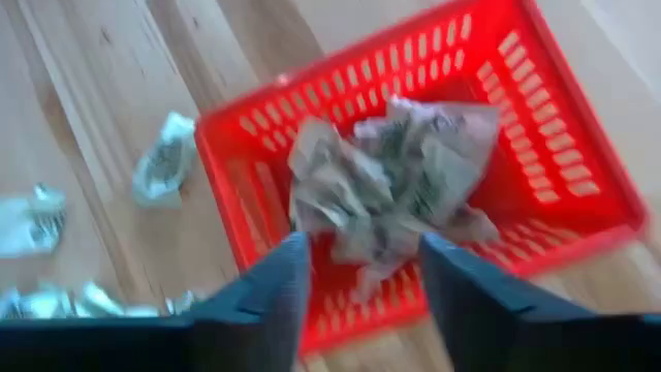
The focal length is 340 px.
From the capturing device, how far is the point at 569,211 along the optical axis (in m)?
0.141

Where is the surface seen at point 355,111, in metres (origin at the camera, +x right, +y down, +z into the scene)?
(0.011, -0.042, 0.183)

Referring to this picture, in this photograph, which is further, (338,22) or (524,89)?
(338,22)

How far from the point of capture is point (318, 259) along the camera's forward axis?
18.8 cm

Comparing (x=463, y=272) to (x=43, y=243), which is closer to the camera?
(x=463, y=272)

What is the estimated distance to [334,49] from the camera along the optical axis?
205 mm

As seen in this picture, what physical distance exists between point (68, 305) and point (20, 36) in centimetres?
20.8

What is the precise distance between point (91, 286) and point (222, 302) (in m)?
0.205

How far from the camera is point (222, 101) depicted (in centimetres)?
21.5

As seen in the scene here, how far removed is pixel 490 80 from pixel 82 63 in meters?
0.272

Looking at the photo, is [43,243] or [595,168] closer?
[595,168]

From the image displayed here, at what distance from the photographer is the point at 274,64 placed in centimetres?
21.2

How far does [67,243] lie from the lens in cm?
22.4

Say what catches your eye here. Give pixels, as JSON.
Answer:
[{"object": "red mesh basket", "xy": [537, 123]}]

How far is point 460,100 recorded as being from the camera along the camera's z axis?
184mm

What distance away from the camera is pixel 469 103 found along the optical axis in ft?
0.596

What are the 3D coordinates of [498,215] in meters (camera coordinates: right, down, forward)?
(0.084, 0.014, 0.173)

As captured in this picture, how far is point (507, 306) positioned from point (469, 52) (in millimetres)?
142
